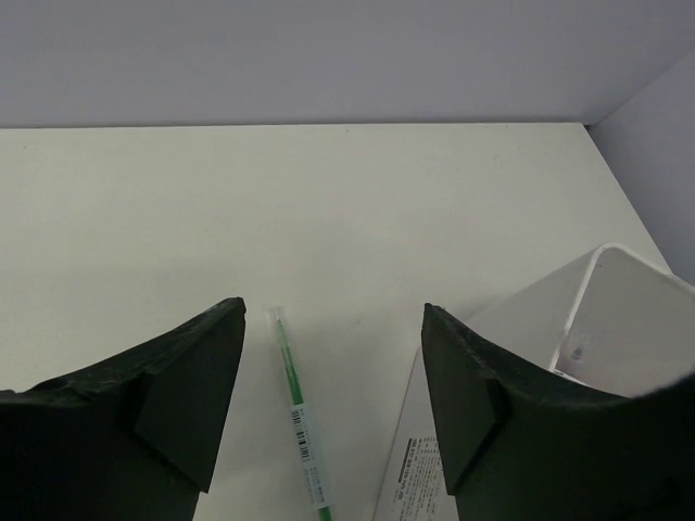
### Which way, and how far, should the hand shift sideways to be centered on the thin green pen at pixel (x=283, y=339) (inches)? Roughly is fine. Answer in JSON. Count right as positive.
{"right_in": -1}

### Estimate the distance between the camera and the thin green pen at pixel (x=283, y=339). (in inches) Roughly is fine. Answer in JSON.
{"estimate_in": 9}

### Does reaching the green marker at pixel (x=305, y=431) mean moving the hand left or right? Answer in JSON.
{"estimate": "left"}

